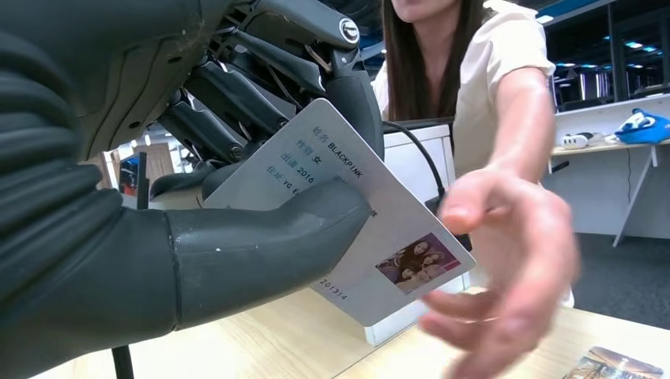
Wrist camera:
[request] depth from camera for point (392, 324)
I need it in m.
[reply] I'd say 0.444 metres.
[request] Depth to point (397, 160), please. I need it in m.
[reply] Roughly 0.432 metres from the viewpoint.
[request] what is distance between point (397, 160) and point (392, 324)
I need it in m.
[reply] I'd say 0.213 metres.
